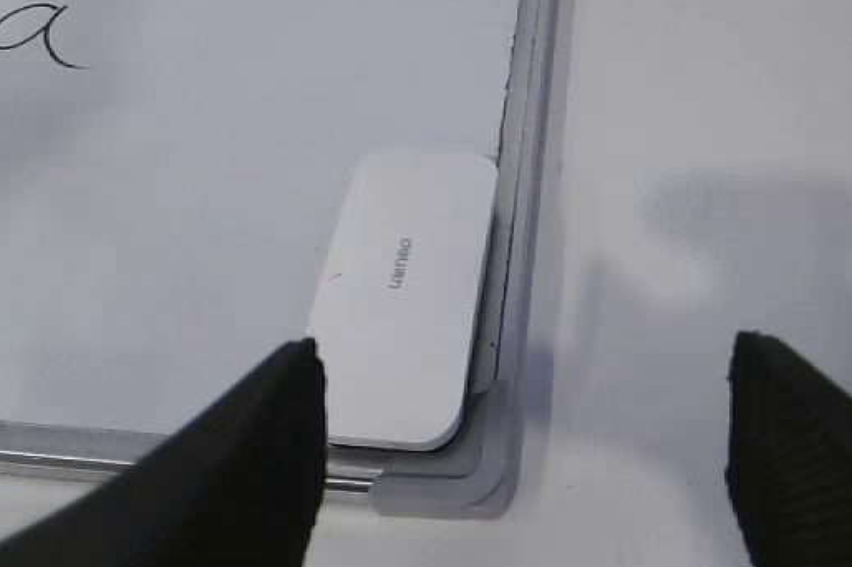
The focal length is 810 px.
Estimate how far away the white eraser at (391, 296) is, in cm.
30.2
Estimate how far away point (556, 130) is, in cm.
40.5
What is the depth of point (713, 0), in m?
0.463
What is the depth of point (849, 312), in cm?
34.4
